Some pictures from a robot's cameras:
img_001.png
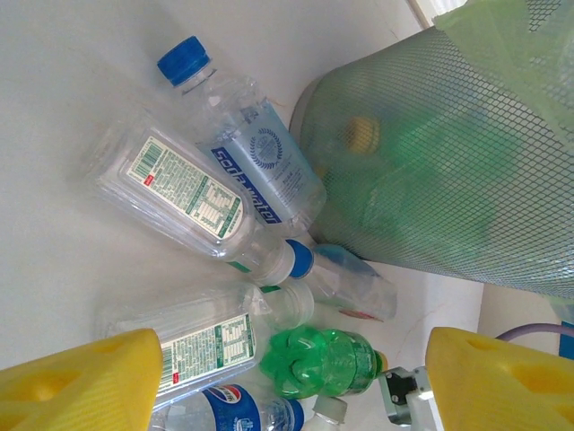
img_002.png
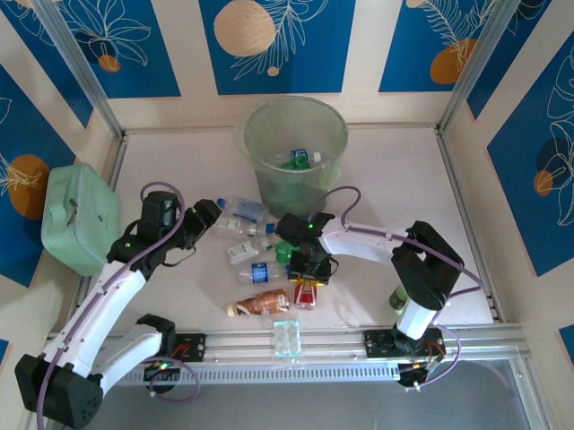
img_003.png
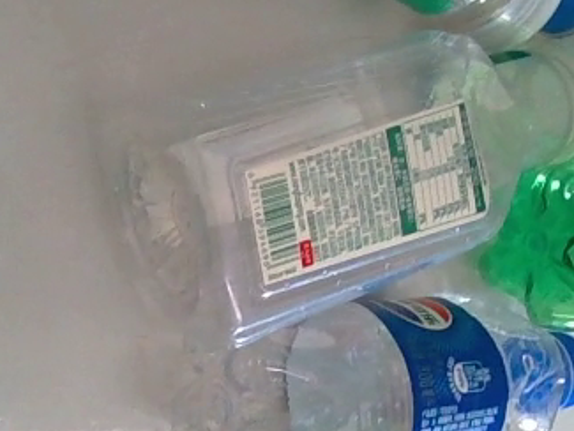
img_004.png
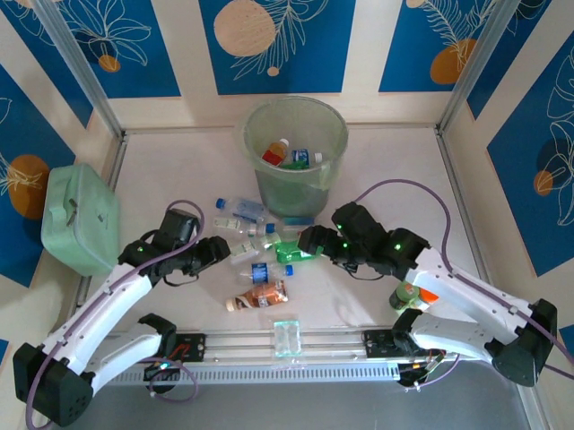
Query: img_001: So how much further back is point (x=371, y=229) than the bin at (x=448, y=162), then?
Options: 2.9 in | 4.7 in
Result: 2.9 in
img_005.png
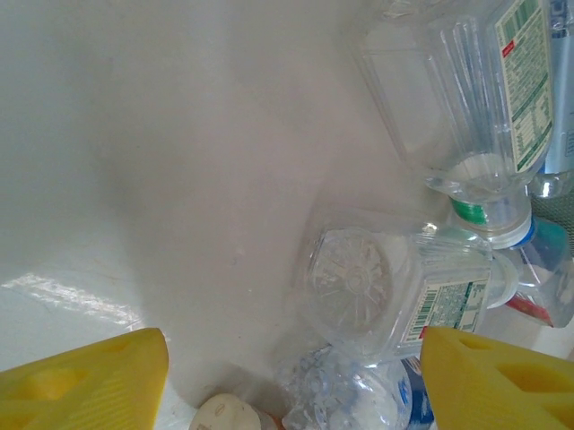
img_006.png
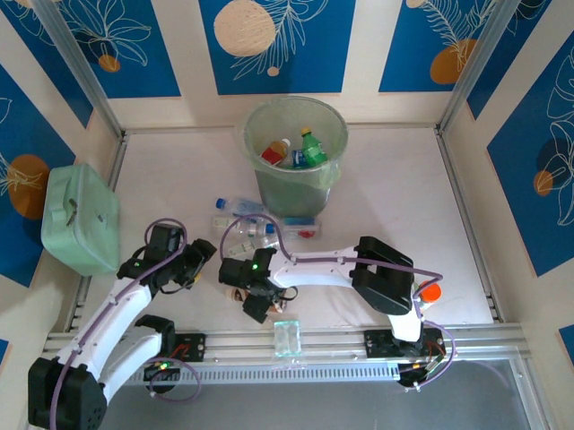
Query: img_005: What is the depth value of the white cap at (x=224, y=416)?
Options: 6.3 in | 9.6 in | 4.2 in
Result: 6.3 in
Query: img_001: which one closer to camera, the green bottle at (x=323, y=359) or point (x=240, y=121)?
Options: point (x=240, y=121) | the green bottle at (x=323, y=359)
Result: point (x=240, y=121)
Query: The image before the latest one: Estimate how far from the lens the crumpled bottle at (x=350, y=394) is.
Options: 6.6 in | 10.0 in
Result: 6.6 in
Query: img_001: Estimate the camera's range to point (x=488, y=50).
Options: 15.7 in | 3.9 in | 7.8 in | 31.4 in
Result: 7.8 in
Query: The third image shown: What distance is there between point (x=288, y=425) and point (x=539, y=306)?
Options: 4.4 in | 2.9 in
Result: 4.4 in
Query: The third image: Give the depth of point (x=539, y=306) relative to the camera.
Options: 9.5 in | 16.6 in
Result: 9.5 in
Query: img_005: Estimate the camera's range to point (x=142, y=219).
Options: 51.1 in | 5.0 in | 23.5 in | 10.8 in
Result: 5.0 in
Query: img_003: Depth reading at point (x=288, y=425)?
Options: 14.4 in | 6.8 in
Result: 6.8 in
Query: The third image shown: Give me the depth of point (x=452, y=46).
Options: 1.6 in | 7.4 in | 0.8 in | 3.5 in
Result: 7.4 in
